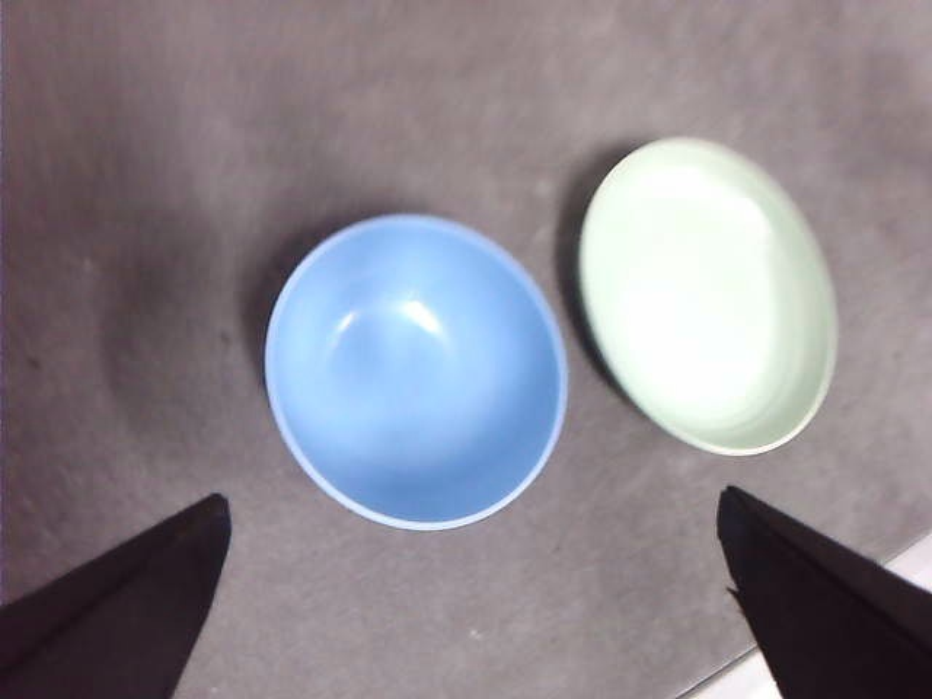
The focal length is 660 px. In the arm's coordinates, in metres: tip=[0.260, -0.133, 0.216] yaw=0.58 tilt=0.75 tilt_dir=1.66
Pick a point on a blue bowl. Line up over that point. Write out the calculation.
Blue bowl: at (414, 372)
Going straight down, the gripper lands at: (300, 533)
Offset right in the image ≈ 0.049 m
Offset up in the image ≈ 0.078 m
Image right, in the arm's axes = (cos(yaw), sin(yaw)) = (cos(0.58), sin(0.58)) = (0.836, 0.548)
Image up, in the arm's axes = (-sin(yaw), cos(yaw)) = (-0.548, 0.836)
Move = offset right × image right + offset up × image up = 0.049 × (0.836, 0.548) + 0.078 × (-0.548, 0.836) = (-0.002, 0.092) m
Target = tip + move = (0.260, -0.133) + (-0.002, 0.092) = (0.258, -0.041) m
Length of the move = √((-0.002)² + 0.092²) = 0.092 m
Lined up before the move (within 0.02 m)? 0.092 ≥ 0.02, so no
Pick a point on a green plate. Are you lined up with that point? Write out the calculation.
Green plate: at (711, 294)
Going straight down, the gripper lands at: (300, 533)
Offset right in the image ≈ 0.251 m
Offset up in the image ≈ 0.151 m
Image right, in the arm's axes = (cos(yaw), sin(yaw)) = (cos(0.58), sin(0.58)) = (0.836, 0.548)
Image up, in the arm's axes = (-sin(yaw), cos(yaw)) = (-0.548, 0.836)
Move = offset right × image right + offset up × image up = 0.251 × (0.836, 0.548) + 0.151 × (-0.548, 0.836) = (0.127, 0.264) m
Target = tip + move = (0.260, -0.133) + (0.127, 0.264) = (0.387, 0.131) m
Length of the move = √(0.127² + 0.264²) = 0.293 m
Lined up (within 0.02 m)? 0.293 ≥ 0.02, so no
